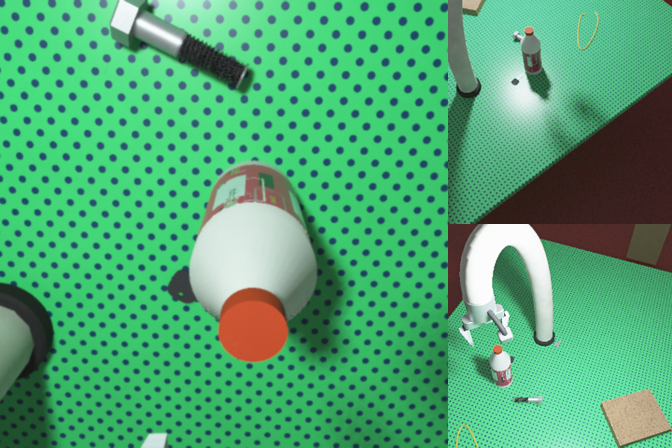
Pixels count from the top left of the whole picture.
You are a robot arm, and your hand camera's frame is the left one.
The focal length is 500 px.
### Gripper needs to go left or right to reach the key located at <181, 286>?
left

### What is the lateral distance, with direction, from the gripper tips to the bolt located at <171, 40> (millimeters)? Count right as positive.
-80

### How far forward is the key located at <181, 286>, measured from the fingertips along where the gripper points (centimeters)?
31.2

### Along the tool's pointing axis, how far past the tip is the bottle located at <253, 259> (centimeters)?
14.5

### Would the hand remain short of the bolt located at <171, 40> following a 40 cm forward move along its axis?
no

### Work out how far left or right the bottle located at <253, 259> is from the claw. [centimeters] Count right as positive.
-2.5

